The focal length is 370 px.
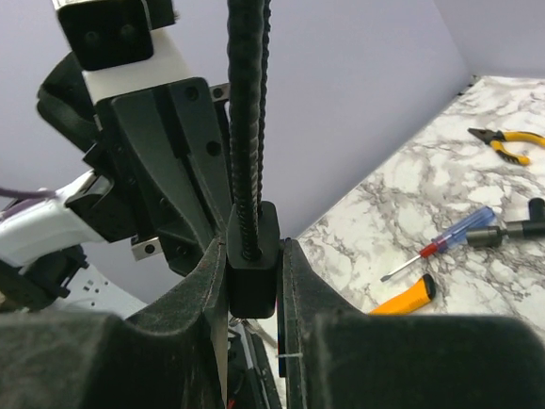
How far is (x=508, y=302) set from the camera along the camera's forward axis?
446 mm

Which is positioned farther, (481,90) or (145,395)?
(481,90)

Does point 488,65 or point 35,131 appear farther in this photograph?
point 488,65

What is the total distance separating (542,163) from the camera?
1.791ft

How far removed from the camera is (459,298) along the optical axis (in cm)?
49.1

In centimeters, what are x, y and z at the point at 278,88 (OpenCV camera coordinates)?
(1.2, -24.0, 75.8)

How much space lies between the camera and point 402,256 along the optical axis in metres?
0.606

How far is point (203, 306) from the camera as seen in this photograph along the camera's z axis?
82 mm

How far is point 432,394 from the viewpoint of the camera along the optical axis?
0.098ft

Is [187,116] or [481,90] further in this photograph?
[481,90]

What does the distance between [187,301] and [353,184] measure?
2.721ft

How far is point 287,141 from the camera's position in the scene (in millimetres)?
806

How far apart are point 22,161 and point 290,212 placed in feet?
1.795

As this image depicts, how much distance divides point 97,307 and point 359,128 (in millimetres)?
630

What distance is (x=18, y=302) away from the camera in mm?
480

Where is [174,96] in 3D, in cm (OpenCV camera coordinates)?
(-5.1, -5.7, 19.3)

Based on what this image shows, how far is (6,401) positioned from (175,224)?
181mm

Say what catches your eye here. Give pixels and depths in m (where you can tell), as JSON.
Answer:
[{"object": "ribbed black cable", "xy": [248, 111]}, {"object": "black block", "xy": [253, 275], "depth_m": 0.118}, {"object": "red-and-blue screwdriver", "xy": [443, 243], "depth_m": 0.553}]
